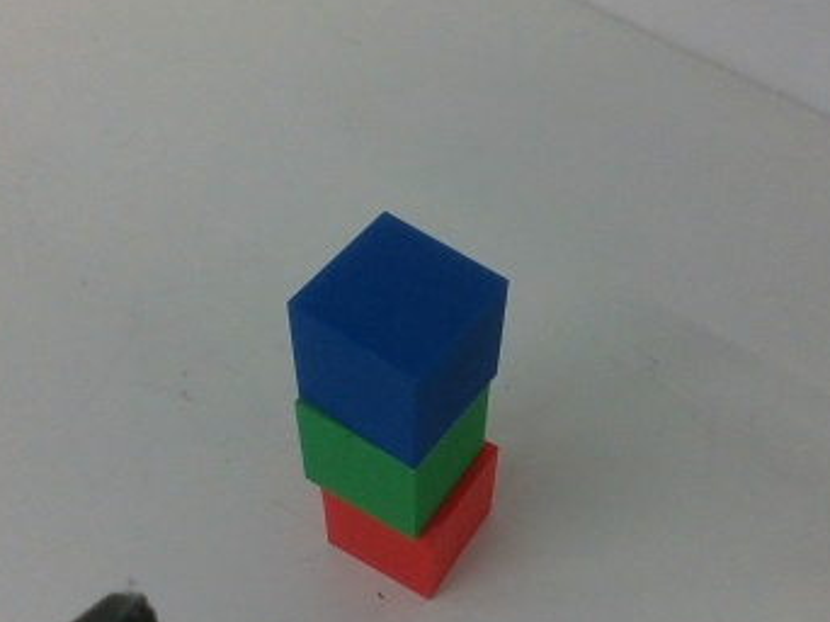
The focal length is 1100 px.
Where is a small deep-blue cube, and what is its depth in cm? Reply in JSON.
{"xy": [399, 307], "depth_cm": 33.7}
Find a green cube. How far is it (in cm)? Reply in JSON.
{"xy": [394, 489], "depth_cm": 38.1}
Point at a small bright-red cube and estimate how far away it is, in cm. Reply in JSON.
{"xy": [416, 560], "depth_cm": 42.4}
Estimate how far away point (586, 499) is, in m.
0.476
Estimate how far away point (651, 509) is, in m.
0.475
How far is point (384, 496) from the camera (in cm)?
38.9
